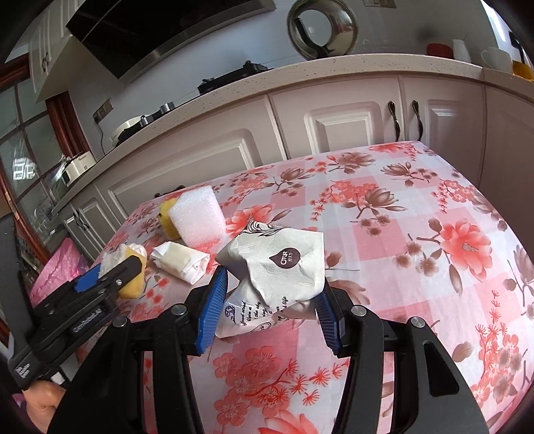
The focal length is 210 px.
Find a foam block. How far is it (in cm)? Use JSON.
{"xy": [197, 216], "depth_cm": 26.1}
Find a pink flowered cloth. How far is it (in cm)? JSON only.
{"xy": [414, 241], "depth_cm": 17.8}
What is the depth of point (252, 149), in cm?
46.6
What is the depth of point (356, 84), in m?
0.328
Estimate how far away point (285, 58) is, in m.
0.725
